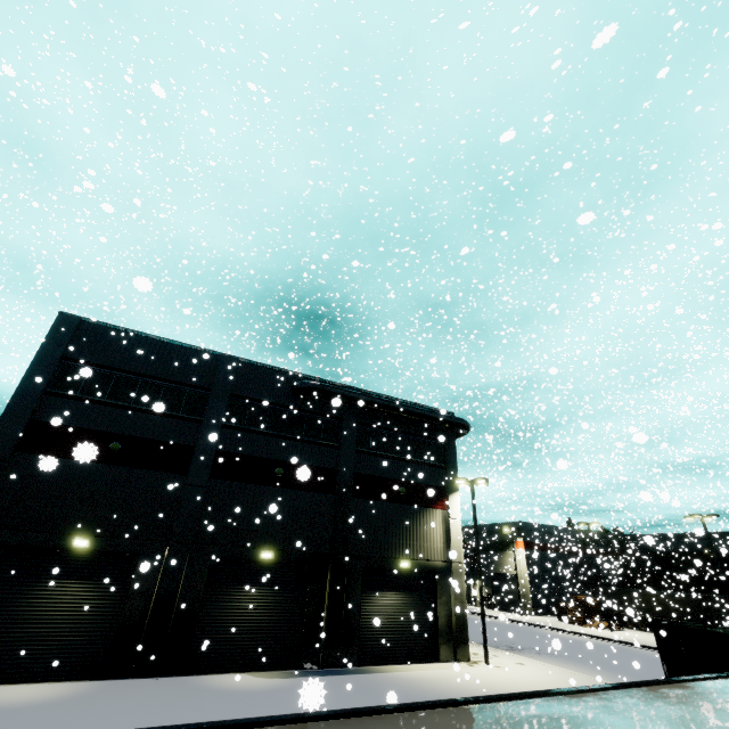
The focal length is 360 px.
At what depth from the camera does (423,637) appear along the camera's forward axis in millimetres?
20484

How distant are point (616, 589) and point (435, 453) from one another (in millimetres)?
37307

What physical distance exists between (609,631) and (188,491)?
42728 mm

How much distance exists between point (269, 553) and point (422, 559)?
911cm

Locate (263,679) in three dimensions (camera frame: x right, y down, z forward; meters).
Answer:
(-4.24, 13.24, 15.33)

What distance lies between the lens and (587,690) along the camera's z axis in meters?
2.58

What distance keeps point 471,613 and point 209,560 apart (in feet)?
137

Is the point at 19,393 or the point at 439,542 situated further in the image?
the point at 439,542

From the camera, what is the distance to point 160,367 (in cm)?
1986

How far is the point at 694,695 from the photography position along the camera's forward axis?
105 inches

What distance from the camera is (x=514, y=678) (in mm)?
17828

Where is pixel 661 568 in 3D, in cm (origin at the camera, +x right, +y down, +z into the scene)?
(3584, 2470, 4403)

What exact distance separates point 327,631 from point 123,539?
10.6 meters

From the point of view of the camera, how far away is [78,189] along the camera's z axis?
7.87 metres

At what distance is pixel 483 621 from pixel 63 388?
25637 mm

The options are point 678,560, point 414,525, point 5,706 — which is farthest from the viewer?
point 678,560

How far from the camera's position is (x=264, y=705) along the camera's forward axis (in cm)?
1262

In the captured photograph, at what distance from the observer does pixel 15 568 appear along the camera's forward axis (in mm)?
14602

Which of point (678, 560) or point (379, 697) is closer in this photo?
point (379, 697)

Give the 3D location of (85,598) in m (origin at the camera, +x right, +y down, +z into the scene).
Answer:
(-11.57, 9.73, 15.15)

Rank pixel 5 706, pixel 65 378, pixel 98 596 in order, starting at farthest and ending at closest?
pixel 65 378, pixel 98 596, pixel 5 706

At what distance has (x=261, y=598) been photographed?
58.5 feet

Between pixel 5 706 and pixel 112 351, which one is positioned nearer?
pixel 5 706
